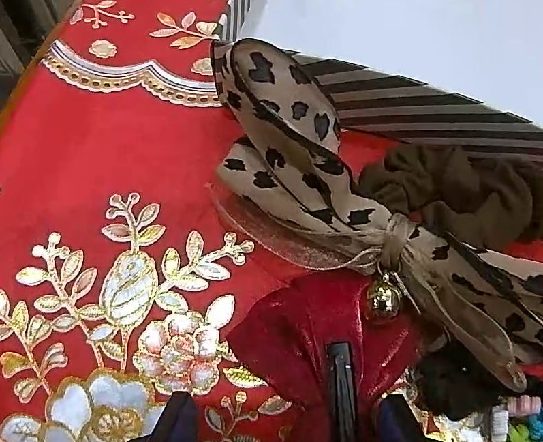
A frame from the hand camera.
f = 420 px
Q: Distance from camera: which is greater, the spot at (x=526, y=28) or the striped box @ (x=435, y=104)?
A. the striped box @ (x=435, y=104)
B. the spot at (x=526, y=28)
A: B
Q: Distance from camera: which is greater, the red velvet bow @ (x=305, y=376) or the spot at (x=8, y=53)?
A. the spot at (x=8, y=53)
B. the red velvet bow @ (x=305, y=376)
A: A
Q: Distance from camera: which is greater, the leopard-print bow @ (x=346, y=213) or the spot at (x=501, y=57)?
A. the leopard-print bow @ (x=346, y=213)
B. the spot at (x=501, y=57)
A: B
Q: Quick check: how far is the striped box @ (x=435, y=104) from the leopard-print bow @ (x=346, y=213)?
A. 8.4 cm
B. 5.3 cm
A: B
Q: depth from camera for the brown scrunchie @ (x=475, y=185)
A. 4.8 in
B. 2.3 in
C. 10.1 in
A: A
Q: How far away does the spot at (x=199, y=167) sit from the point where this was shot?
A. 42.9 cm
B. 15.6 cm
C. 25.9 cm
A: B
